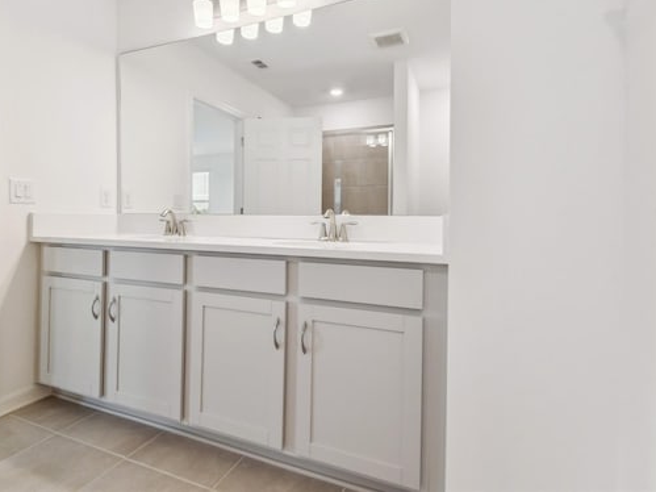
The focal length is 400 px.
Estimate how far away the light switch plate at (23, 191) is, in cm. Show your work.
Opposite edges: (21, 178), (21, 204)
Real size ~ 12.7 cm
Size in the image = 204 - 178 = 26 px
Distance = focal length * real size / size in the image = 400 * 12.7 / 26 = 195.4 cm
